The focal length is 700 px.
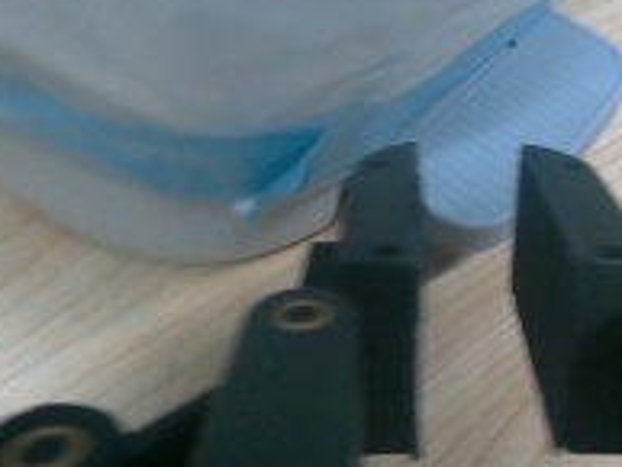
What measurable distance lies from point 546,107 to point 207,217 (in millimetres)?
77

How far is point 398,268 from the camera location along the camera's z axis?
0.256 ft

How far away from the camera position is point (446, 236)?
13.3 cm

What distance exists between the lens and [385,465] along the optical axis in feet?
0.463

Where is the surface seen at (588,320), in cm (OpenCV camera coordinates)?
(3.0, 0.9, 7.3)

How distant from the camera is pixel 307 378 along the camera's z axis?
0.065 metres

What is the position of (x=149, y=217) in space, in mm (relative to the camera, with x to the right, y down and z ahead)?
(-32, -4, 149)

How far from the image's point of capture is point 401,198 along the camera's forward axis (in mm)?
91

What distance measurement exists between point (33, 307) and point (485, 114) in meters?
0.107

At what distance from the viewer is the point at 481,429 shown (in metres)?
0.144

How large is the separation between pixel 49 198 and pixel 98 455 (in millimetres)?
109

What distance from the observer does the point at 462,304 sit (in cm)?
15.8

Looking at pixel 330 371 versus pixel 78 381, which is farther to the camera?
pixel 78 381

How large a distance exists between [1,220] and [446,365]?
10.8cm

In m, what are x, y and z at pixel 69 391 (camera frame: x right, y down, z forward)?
(-0.048, 0.032, 0.152)

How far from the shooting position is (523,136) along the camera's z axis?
143mm

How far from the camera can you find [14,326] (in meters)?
0.160

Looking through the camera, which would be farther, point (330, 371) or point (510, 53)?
point (510, 53)

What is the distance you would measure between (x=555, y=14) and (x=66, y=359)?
13.6 cm

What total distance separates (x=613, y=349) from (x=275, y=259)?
0.331ft
